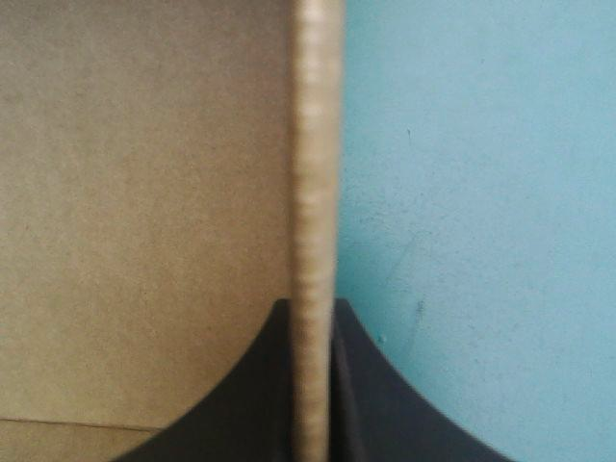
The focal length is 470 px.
**How far does the point at (383, 315) lie from the point of view of this shot? Tell me briefly.**
Depth: 0.370 m.

**What depth does the camera see the point at (603, 336) at? Answer in a sentence.**
Its depth is about 0.341 m.

**Checking: how far is the point at (492, 15) from my camera right now? Answer in a sentence.**
It's about 0.421 m away.

**From where this photo was taken, how far away is the point at (545, 43)? Answer in a sentence.**
The camera is 0.406 m from the point at (545, 43).

**Between the point at (258, 379) and the point at (380, 234), which is nearer the lens? Answer in a sentence.**
The point at (258, 379) is the nearer one.

**How far is it from the point at (545, 43) over to the point at (258, 379)? Tell me briefly.**
Roughly 0.421 m in a straight line.

**Could you estimate how far the point at (576, 258) is from the camera? Tell me briefly.**
Estimated at 0.358 m.

**Roughly how far is the point at (603, 336) from the point at (492, 15) in the actual scene? Answer in a sentence.**
The distance is about 0.276 m.

